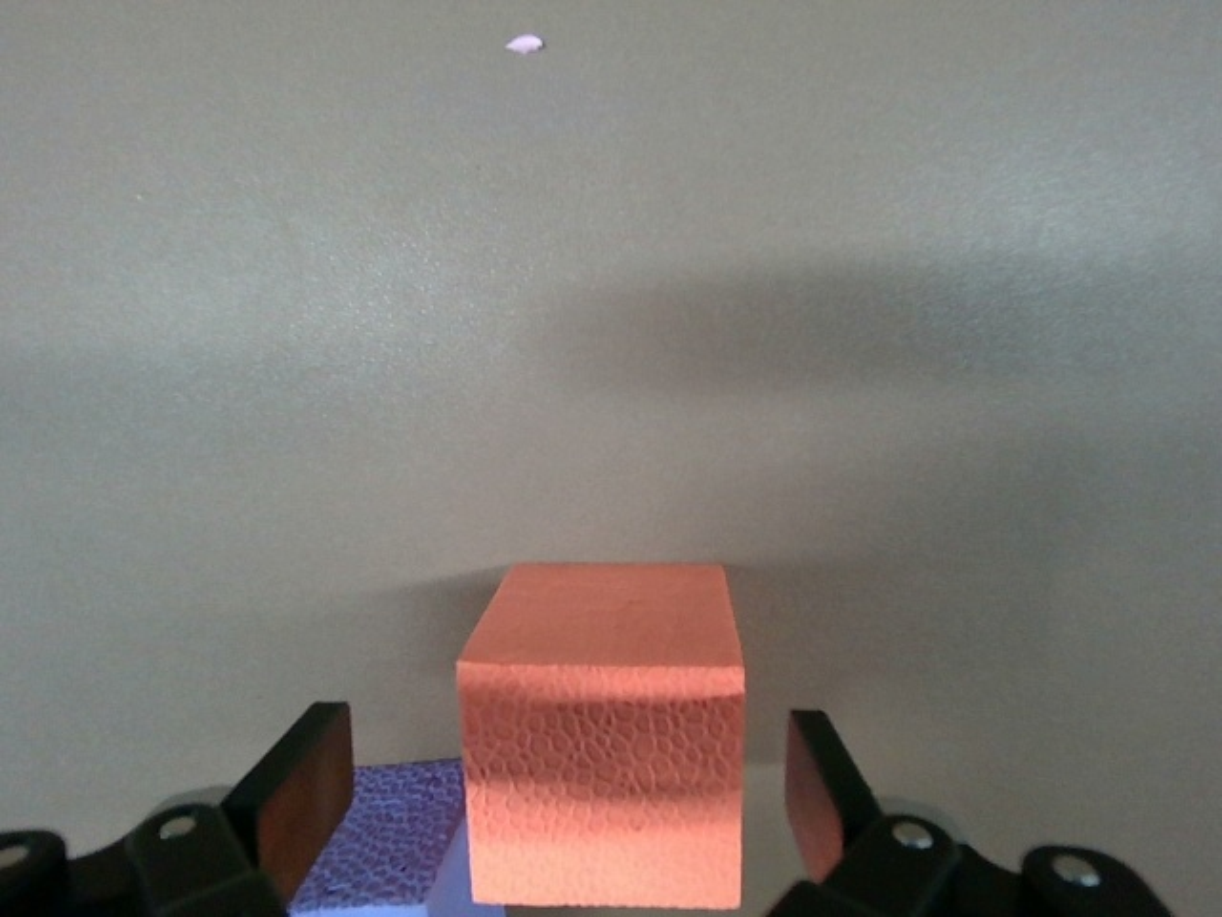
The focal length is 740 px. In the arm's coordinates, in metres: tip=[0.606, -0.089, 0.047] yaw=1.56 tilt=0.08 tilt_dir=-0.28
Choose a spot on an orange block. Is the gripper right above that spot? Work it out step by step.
Orange block: pixel (606, 755)
Where the gripper would land: (570, 746)
Gap right in the image ≈ 0.008 m
Gap up in the image ≈ 0.001 m
Image right, in the arm's axes = (cos(yaw), sin(yaw)) = (cos(1.56), sin(1.56)) = (0.011, 1.000)
Image up, in the arm's axes = (-sin(yaw), cos(yaw)) = (-1.000, 0.011)
Move = gap right × image right + gap up × image up = 0.008 × (0.011, 1.000) + 0.001 × (-1.000, 0.011) = (-0.001, 0.008) m
Goal = tip + move = (0.606, -0.089) + (-0.001, 0.008) = (0.605, -0.081) m
Distance to move = √((-0.001)² + 0.008²) = 0.008 m
Lined up (within 0.02 m)? 0.008 < 0.02, so yes
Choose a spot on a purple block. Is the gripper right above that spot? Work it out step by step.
Purple block: pixel (384, 831)
Where the gripper would land: (570, 746)
Gap right in the image ≈ -0.055 m
Gap up in the image ≈ -0.042 m
Image right, in the arm's axes = (cos(yaw), sin(yaw)) = (cos(1.56), sin(1.56)) = (0.011, 1.000)
Image up, in the arm's axes = (-sin(yaw), cos(yaw)) = (-1.000, 0.011)
Move = gap right × image right + gap up × image up = -0.055 × (0.011, 1.000) + (-0.042) × (-1.000, 0.011) = (0.041, -0.055) m
Goal = tip + move = (0.606, -0.089) + (0.041, -0.055) = (0.647, -0.144) m
Distance to move = √(0.041² + (-0.055)²) = 0.069 m
Lined up (within 0.02 m)? 0.069 ≥ 0.02, so no
